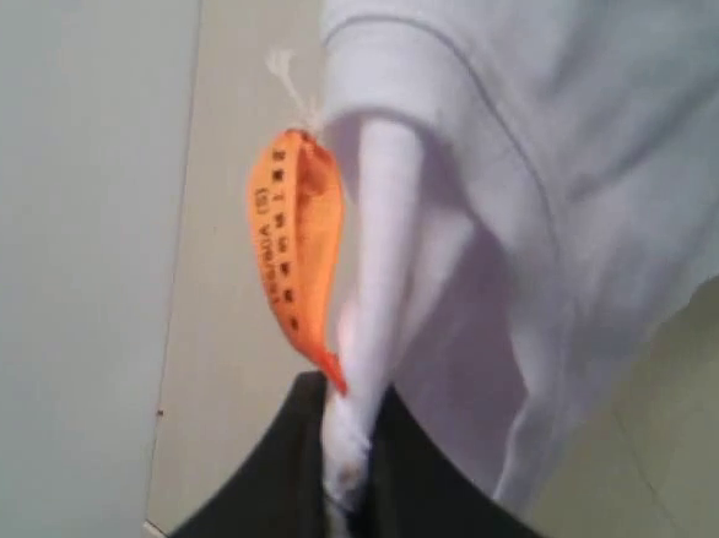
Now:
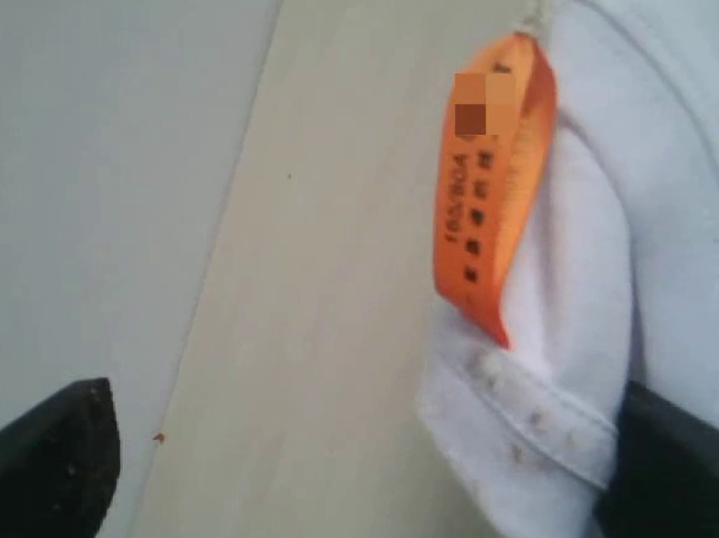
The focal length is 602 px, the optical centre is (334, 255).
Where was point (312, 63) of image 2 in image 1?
[217, 174]
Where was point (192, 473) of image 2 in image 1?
[191, 426]
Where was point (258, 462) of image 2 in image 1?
[236, 390]
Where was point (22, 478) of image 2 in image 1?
on the gripper
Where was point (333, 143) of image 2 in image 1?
[239, 211]
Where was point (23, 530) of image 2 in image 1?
on the gripper
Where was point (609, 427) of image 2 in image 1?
moved
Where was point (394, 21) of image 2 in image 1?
[258, 151]
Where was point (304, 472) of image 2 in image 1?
[265, 378]
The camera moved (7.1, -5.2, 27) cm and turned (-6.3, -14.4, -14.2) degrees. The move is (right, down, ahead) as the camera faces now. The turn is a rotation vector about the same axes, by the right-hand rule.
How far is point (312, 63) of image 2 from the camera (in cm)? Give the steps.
Match in image 1: (217, 174)
Lens distortion: small
Without the rotation = (217, 174) rotated by (6.3, 14.4, 14.2) degrees = (399, 99)
Disparity in x = 399 - 312 = 87 px
Pixels from centre = 399 - 334 = 65 px
Depth = (focal length * move right - pixels from centre * move ahead) / disparity = (602 * 7.1 - 65 * 27) / 87 = (4274.2 - 1755) / 87 = 2519.2 / 87 = 29.0 cm
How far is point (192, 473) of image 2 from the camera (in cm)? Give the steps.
Match in image 1: (191, 426)
Lens distortion: small
Without the rotation = (191, 426) rotated by (6.3, 14.4, 14.2) degrees = (318, 333)
Disparity in y = 333 - 473 = -140 px
Pixels from centre = 333 - 255 = 78 px
Depth = (focal length * move down - pixels from centre * move ahead) / disparity = (602 * (-5.2) - 78 * 27) / (-140) = (-3130.4 - 2106) / (-140) = -5236.4 / (-140) = 37.4 cm
